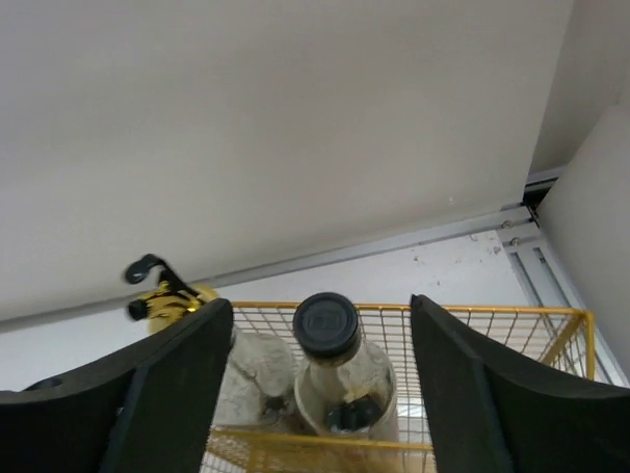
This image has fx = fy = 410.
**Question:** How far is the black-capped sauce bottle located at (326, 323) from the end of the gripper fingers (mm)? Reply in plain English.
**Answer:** 44 mm in a straight line.

